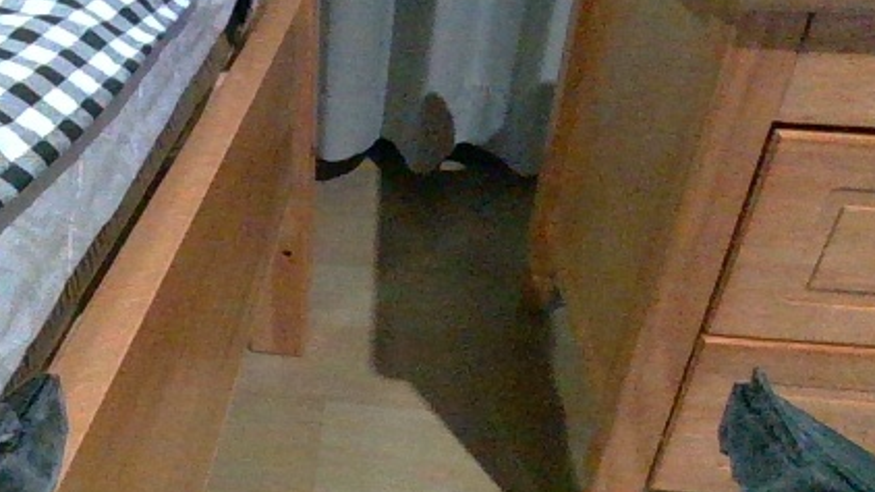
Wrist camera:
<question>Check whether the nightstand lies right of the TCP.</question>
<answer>Yes</answer>
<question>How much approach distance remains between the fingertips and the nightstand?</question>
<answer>341 mm along the approach axis.</answer>
